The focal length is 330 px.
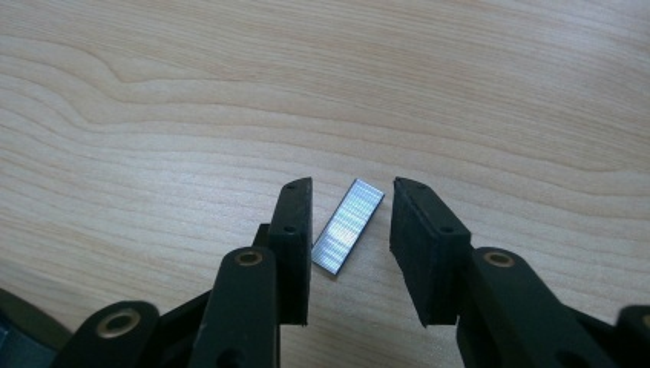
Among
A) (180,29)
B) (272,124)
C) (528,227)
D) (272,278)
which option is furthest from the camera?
(180,29)

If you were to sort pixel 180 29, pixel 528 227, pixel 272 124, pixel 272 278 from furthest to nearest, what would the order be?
pixel 180 29, pixel 272 124, pixel 528 227, pixel 272 278

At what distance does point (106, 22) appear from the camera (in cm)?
17.7

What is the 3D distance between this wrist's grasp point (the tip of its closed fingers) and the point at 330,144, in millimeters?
39

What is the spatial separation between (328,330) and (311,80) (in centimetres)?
10.7

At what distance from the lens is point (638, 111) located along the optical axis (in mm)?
138

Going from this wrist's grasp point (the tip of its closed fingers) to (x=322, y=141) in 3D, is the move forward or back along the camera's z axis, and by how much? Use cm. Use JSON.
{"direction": "forward", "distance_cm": 3.1}

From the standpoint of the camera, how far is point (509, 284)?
0.200 feet

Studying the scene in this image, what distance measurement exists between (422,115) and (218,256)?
103 mm

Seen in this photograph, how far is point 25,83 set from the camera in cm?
16.6

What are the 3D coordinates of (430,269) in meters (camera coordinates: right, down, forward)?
(0.023, 0.019, 0.073)

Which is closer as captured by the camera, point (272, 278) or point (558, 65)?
point (272, 278)

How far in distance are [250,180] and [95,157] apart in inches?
2.88

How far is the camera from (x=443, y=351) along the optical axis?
0.112 m

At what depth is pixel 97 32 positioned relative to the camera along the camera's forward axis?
0.574 feet

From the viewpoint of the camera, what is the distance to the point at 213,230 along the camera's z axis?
0.437 feet

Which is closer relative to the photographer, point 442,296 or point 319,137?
point 442,296

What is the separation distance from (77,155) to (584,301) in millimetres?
212

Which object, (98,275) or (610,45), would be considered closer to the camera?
(98,275)

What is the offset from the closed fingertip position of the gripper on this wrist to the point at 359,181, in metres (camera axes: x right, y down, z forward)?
(0.004, -0.007, 0.014)

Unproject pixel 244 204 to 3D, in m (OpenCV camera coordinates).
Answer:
(-0.033, 0.009, 0.136)

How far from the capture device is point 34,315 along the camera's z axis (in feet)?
0.392

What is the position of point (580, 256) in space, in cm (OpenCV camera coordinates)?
(9.3, 2.7, 12.0)

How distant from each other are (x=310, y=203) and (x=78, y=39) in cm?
17.1

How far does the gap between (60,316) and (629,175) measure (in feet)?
0.739

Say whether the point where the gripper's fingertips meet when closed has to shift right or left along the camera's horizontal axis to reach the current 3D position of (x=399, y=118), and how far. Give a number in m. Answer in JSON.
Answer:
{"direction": "right", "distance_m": 0.024}

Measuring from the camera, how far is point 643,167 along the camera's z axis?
12.9 centimetres
